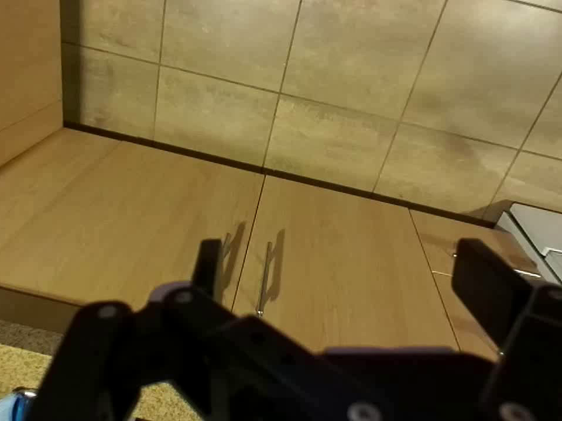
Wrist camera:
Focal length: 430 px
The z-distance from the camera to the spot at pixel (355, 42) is 112.1 cm.
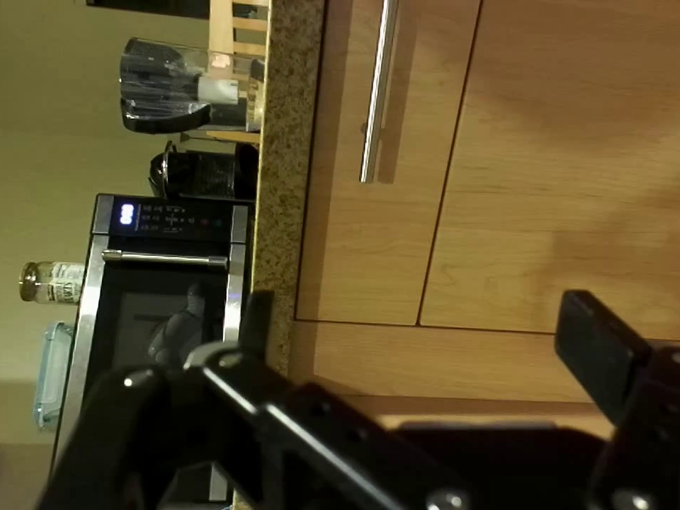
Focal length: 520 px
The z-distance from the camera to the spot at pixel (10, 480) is 111.5 cm.
